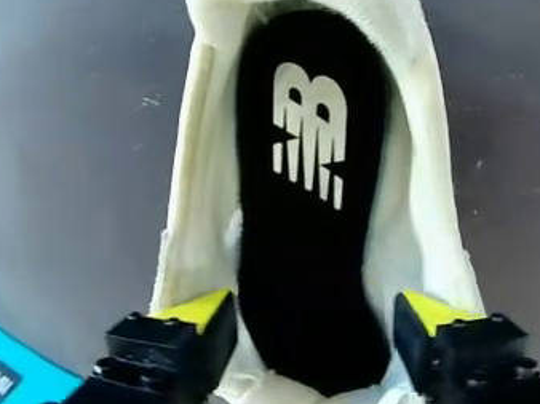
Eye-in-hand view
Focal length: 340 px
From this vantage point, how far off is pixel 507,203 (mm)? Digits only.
161
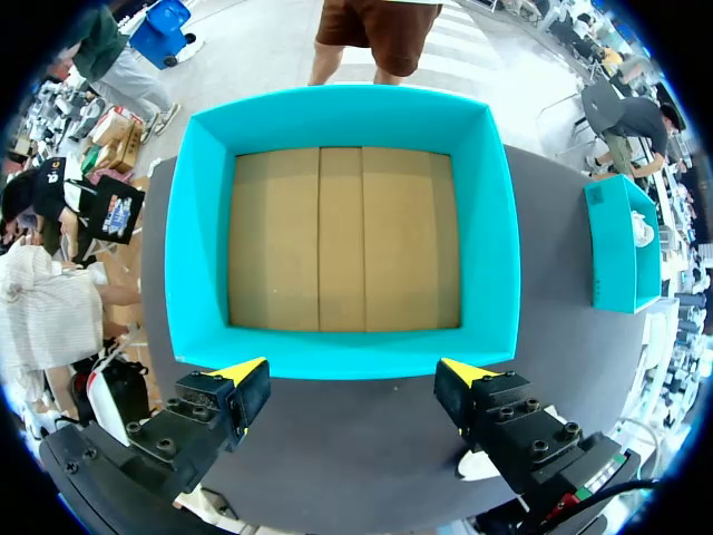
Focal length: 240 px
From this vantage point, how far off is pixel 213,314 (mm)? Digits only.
285
